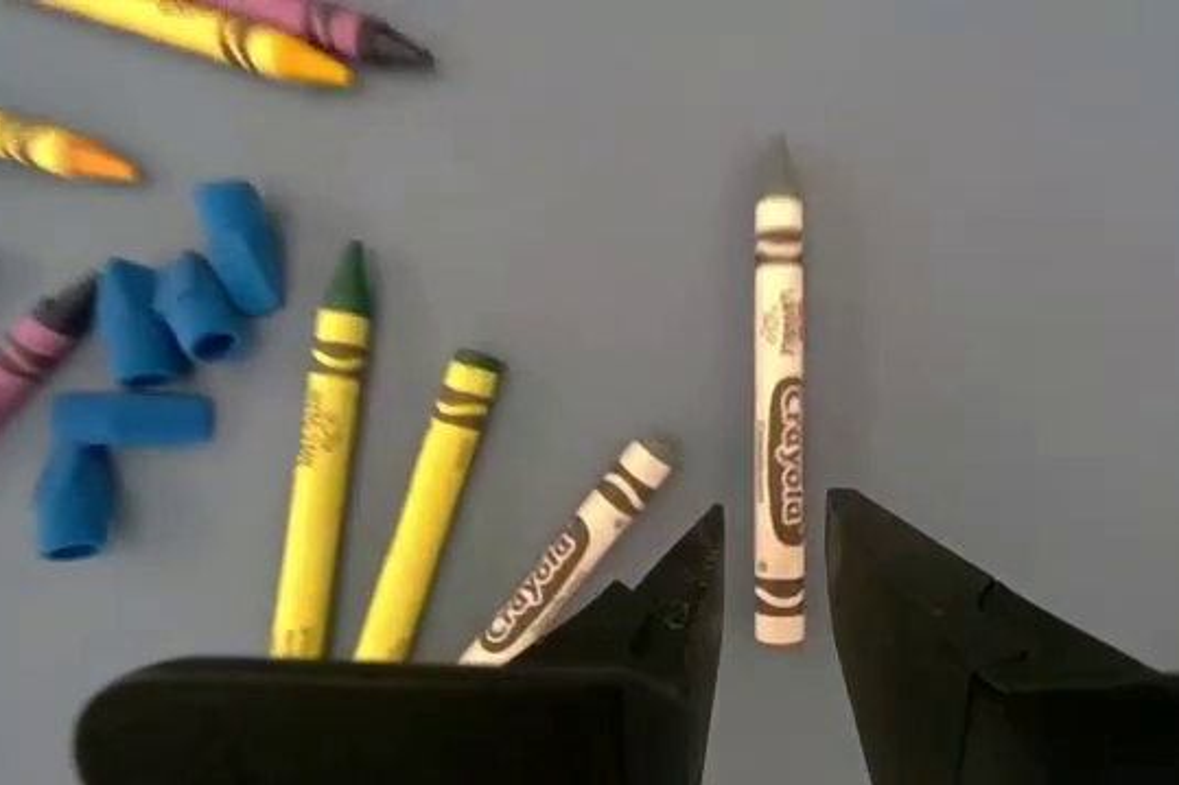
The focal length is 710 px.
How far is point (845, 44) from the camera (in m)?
0.131
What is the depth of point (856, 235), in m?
0.130
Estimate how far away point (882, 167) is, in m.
0.130
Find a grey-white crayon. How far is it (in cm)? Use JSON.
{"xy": [777, 375], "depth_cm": 12.3}
